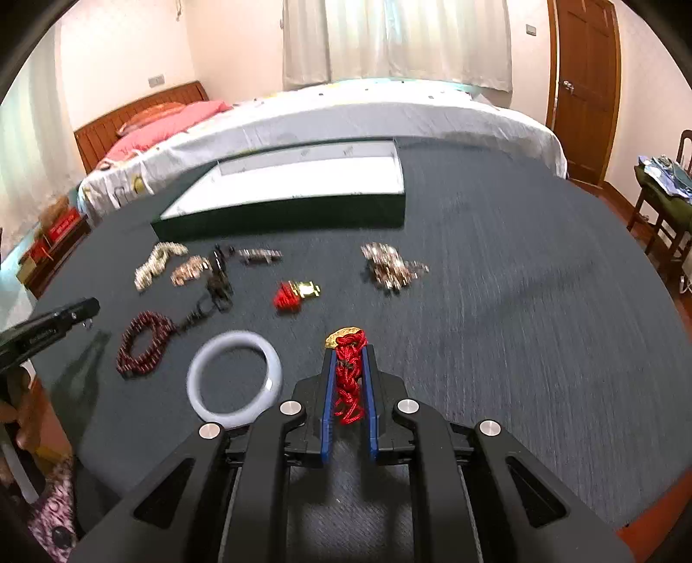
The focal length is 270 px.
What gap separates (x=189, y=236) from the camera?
0.950 feet

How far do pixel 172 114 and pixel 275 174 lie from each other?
1.452m

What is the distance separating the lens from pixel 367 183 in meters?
0.325

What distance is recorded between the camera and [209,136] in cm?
61.6

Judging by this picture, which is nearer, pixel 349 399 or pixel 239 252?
pixel 349 399

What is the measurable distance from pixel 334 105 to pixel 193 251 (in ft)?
1.637

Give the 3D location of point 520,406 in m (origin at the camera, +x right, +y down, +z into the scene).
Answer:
(0.102, 0.070, 0.124)

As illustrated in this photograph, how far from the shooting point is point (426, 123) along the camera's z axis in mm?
504

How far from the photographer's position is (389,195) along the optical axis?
0.770ft

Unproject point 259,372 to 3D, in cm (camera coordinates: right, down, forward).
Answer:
(-5.9, 5.4, 16.1)

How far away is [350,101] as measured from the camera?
549mm

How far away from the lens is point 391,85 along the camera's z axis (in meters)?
1.161

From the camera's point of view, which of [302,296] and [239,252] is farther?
[239,252]

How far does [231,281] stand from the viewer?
22.5cm

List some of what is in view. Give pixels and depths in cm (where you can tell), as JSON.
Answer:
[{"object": "gold brooch", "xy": [389, 264], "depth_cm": 19.8}, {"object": "red cord", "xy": [348, 383]}, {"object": "white bangle", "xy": [236, 377]}, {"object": "tray", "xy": [281, 219], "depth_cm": 26.5}]

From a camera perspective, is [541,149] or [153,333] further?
[541,149]

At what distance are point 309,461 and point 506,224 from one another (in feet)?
0.943

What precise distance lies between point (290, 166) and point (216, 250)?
0.789ft
